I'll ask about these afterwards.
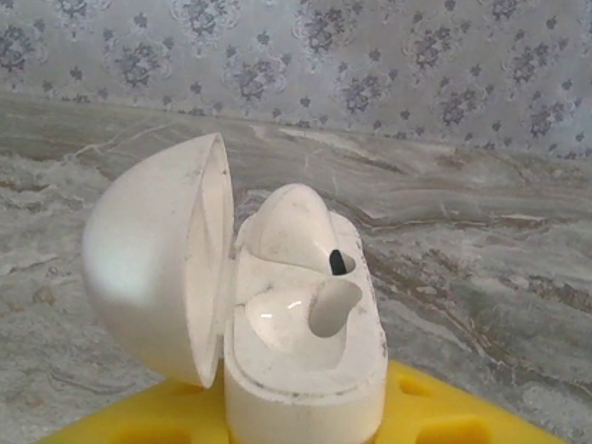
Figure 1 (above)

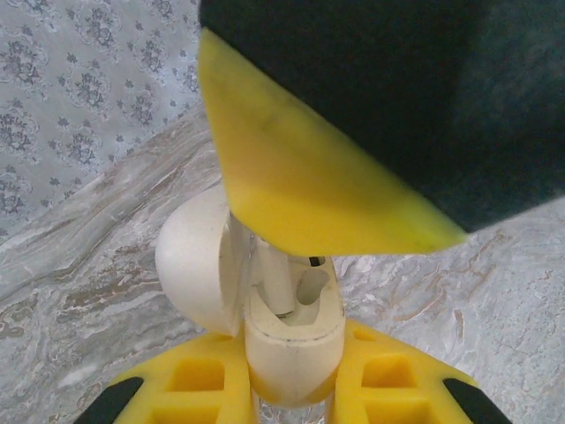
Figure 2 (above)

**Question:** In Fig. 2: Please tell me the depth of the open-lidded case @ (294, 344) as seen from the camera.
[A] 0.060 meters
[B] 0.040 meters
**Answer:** A

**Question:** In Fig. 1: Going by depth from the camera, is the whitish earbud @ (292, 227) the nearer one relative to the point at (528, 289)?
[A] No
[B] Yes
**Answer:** B

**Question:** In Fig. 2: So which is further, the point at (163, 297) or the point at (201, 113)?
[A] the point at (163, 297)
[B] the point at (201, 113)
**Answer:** B

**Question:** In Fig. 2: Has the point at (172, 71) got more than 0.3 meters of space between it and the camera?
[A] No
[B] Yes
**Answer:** B

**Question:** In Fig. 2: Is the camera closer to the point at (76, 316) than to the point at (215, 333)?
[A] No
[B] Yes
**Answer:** A

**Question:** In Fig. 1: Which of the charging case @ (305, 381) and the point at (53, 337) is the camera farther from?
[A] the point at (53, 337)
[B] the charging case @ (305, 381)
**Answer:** A

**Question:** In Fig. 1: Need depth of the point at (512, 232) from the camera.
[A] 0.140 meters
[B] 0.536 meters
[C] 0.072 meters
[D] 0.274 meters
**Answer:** B

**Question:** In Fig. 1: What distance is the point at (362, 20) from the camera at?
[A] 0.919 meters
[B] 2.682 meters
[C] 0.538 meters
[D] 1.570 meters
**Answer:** C

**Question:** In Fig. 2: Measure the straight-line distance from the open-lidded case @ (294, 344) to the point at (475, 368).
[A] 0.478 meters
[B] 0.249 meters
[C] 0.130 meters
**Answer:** B

